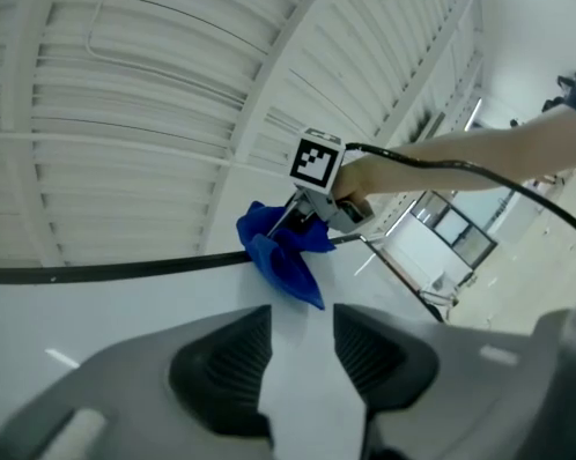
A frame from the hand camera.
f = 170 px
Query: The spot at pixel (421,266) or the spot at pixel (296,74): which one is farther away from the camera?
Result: the spot at pixel (421,266)
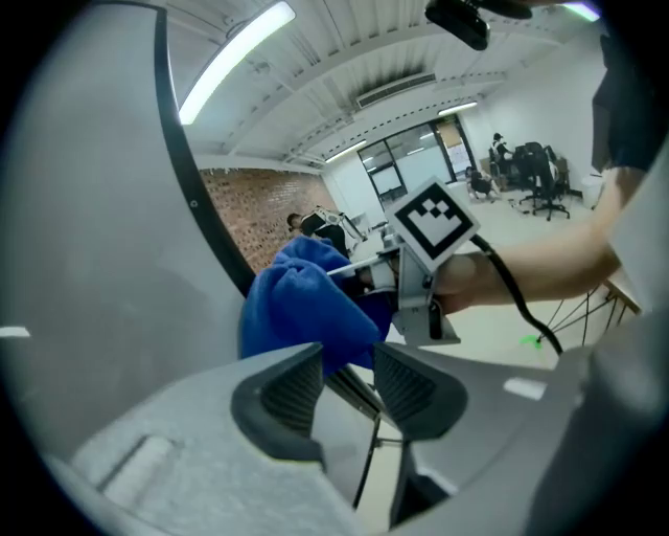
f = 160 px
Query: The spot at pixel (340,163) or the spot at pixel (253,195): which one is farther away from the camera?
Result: the spot at pixel (340,163)
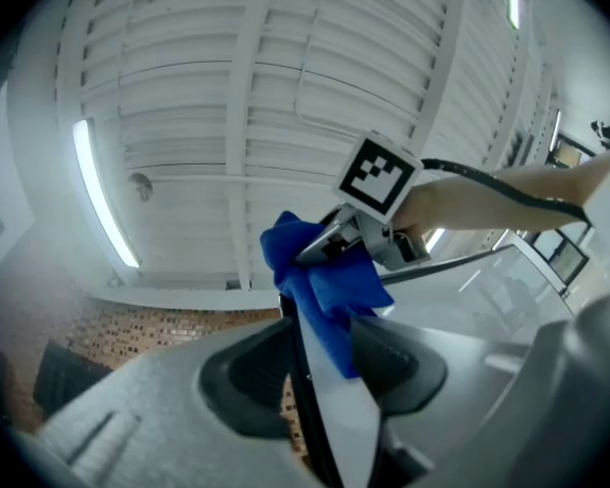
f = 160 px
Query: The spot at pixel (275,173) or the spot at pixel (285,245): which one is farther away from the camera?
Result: the spot at pixel (275,173)
